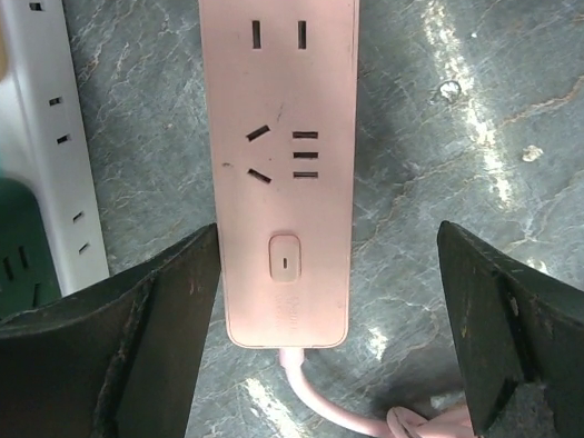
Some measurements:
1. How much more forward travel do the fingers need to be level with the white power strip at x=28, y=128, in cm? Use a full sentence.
Measured along the approach axis, the fingertips are short of the white power strip at x=28, y=128 by 1.5 centimetres.
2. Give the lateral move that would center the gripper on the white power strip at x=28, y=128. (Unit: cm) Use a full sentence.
Compared with the fingertips, the white power strip at x=28, y=128 sits off to the side by 9.2 centimetres to the left.
